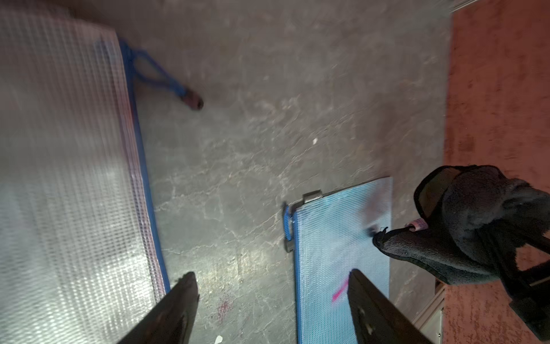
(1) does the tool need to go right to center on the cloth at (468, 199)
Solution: Yes.
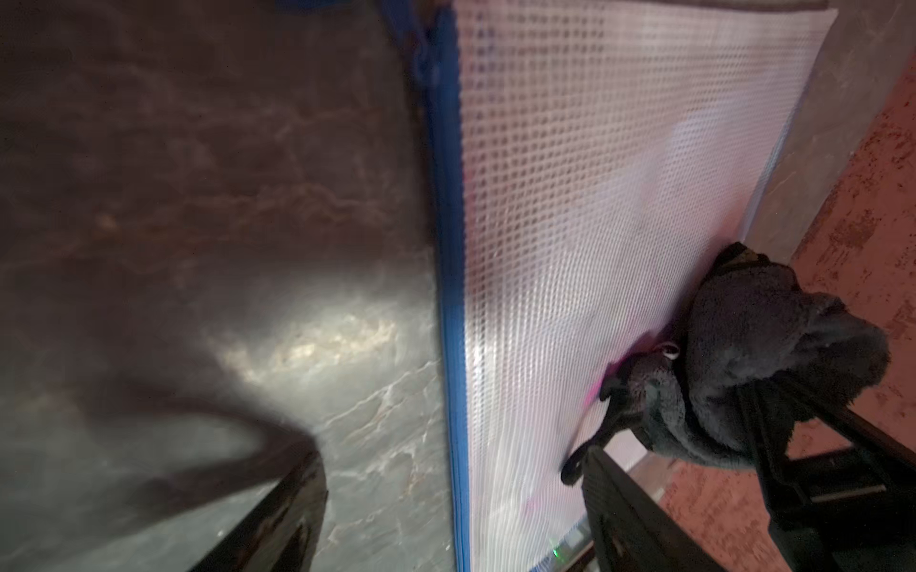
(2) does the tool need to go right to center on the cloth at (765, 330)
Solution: Yes.
